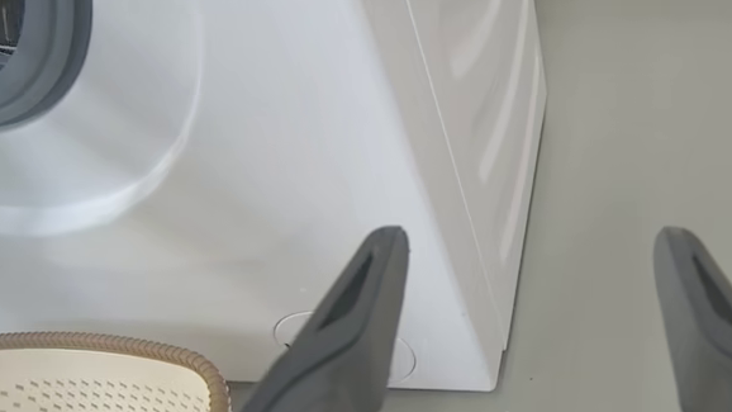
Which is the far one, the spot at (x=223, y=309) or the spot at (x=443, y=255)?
the spot at (x=223, y=309)
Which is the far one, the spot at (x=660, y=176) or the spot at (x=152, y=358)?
the spot at (x=660, y=176)
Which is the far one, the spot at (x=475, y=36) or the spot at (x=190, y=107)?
the spot at (x=475, y=36)
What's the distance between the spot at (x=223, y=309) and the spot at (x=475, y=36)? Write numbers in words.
twenty-six centimetres
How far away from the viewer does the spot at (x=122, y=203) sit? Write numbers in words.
forty-two centimetres
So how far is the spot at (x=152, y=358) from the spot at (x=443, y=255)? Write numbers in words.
twenty-two centimetres
